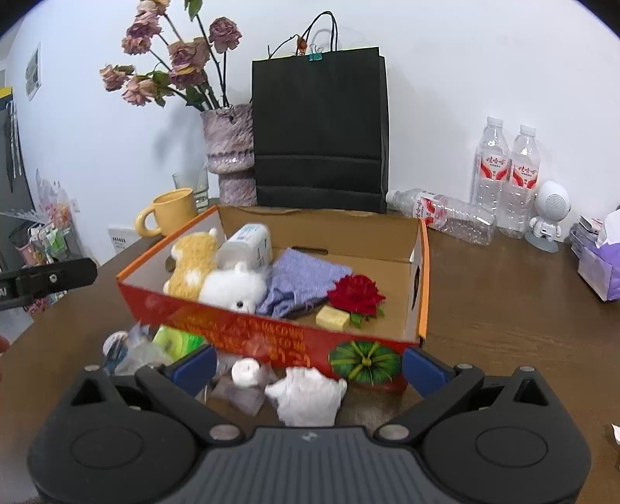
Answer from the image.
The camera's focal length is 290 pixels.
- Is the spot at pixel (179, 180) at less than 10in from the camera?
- No
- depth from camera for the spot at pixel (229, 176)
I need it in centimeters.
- 59.0cm
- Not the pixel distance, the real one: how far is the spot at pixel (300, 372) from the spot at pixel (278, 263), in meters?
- 0.180m
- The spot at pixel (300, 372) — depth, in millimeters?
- 231mm
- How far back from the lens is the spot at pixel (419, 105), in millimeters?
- 460mm
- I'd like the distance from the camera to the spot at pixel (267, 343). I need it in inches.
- 9.4in
